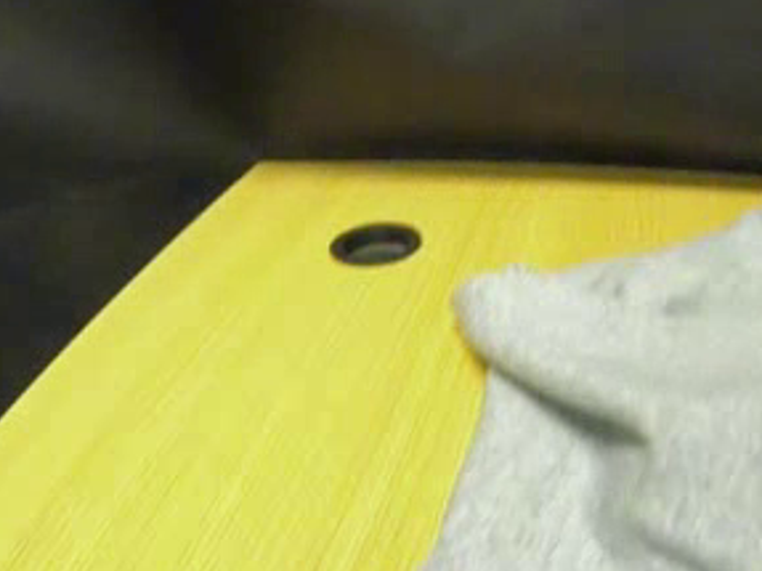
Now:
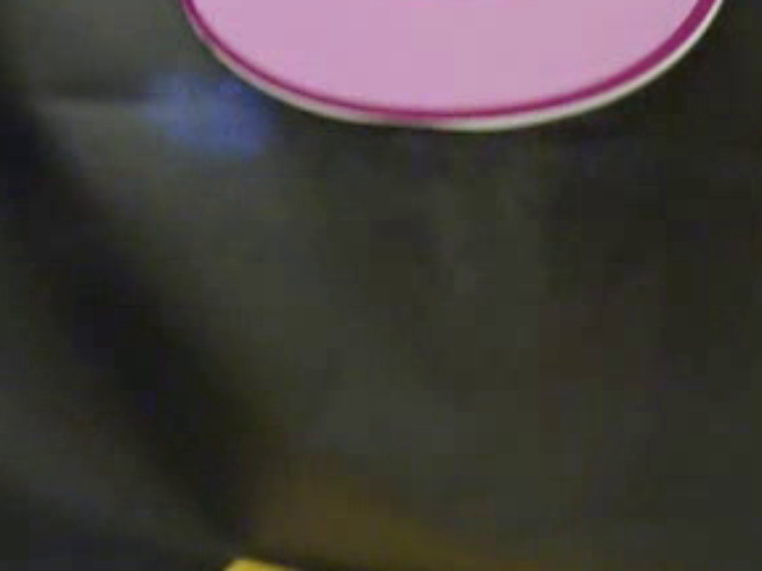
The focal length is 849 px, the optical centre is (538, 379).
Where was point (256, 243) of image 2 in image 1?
out of view
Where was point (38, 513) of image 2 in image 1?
[79, 143]
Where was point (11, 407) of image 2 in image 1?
[53, 44]
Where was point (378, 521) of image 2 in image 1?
[393, 80]
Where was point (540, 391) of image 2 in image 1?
out of view
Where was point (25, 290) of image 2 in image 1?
out of view
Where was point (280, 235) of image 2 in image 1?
out of view
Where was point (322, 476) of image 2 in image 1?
[341, 44]
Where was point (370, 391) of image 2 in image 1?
out of view
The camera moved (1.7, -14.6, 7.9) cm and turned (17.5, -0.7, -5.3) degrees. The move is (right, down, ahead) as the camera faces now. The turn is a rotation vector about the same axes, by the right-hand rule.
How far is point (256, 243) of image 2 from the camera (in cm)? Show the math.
Match in image 1: out of view, so can't triangulate
Estimated depth ≈ 37.5 cm
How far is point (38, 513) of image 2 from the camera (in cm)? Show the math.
Match in image 1: (79, 143)
Lens distortion: too large to triangulate
Estimated depth ≈ 45.8 cm
